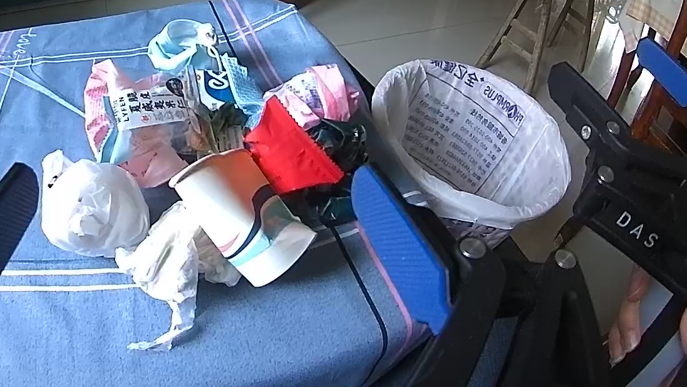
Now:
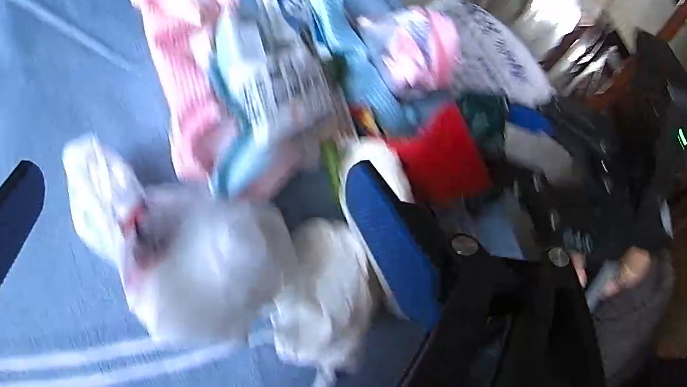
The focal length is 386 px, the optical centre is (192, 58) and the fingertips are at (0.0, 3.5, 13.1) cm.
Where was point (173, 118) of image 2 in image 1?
[87, 130]
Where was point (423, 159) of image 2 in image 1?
[256, 156]
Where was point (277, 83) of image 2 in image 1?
[132, 100]
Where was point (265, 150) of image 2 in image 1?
[126, 139]
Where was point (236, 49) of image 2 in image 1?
[114, 88]
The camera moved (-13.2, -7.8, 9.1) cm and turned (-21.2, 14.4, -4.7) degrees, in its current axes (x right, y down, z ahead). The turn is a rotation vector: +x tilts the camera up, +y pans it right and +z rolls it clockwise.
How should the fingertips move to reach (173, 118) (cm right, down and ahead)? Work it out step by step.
In image 1: (87, 130)
Lens distortion: small
Corrected for the turn = (87, 130) rotated by (21.2, -14.4, 4.7) degrees = (-29, -30)
Disparity in x = -29 - 173 = -202 px
Pixels from centre = -29 - 192 = -221 px
Depth = (focal length · move right - pixels from centre · move ahead) / disparity = (386 · (-13.2) - (-221) · 9.1) / (-202) = (-5095.2 - (-2011.1)) / (-202) = -3084.1 / (-202) = 15.3 cm
Right of the camera = (x - centre x) · depth / focal length = (173 - 192) · 15.3 / 386 = -0.8 cm
Down from the camera = (y - centre y) · depth / focal length = (118 - 58) · 15.3 / 386 = 2.4 cm
From the fingertips = (right, down, depth) - fingertips = (-0.8, 2.4, 15.3) - (0.0, 3.5, 13.1) = (-0.8, -1.1, 2.2) cm
Between the fingers? no
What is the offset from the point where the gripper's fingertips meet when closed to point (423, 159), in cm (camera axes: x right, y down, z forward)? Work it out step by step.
In image 1: (256, 156)
Lens distortion: too large to triangulate
Depth ≈ 15.7 cm
Right of the camera ≈ 11.1 cm
Down from the camera ≈ 4.8 cm
From the fingertips = (right, down, depth) - fingertips = (11.1, 4.8, 15.7) - (0.0, 3.5, 13.1) = (11.1, 1.3, 2.6) cm
Between the fingers? no
